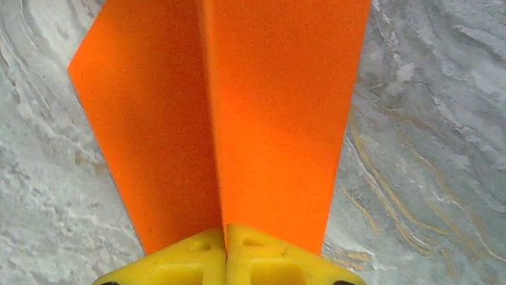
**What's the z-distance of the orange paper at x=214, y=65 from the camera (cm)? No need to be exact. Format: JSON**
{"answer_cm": 12}

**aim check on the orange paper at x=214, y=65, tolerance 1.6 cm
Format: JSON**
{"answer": false}

